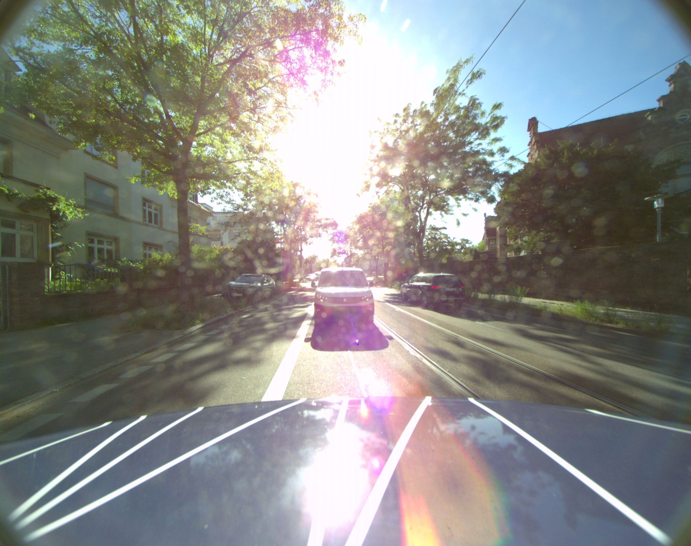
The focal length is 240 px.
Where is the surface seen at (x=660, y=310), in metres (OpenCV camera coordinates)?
(9.96, 1.09, 7.69)

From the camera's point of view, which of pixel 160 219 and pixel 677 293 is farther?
pixel 160 219

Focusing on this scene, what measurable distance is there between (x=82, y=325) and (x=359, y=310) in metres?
8.67

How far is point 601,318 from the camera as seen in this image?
6890 mm

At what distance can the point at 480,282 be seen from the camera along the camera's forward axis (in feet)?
55.5

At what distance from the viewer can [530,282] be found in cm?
1268

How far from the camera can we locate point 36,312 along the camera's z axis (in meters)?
6.69

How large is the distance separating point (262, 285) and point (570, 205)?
17.5m

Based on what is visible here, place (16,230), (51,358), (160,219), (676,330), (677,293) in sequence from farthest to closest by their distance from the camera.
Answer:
(160,219) > (16,230) > (677,293) > (676,330) > (51,358)

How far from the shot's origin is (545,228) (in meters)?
17.2

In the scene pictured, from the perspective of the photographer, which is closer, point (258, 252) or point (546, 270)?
point (546, 270)

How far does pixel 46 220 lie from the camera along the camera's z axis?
33.5ft

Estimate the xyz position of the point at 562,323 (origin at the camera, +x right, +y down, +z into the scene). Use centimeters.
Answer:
(672, 149, 756)

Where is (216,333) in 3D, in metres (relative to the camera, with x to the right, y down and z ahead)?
(-3.92, 1.73, 7.33)

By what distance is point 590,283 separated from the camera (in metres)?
9.77

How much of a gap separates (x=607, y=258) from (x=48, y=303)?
1865 centimetres

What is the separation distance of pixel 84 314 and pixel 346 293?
8713 millimetres

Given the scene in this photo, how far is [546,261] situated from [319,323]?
11718 millimetres

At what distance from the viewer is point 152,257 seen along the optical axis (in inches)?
641

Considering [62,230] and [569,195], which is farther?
[569,195]

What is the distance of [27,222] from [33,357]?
8.93 metres

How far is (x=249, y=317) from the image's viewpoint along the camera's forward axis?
9897 millimetres

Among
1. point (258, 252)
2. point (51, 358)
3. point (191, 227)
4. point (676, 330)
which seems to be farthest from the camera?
point (258, 252)
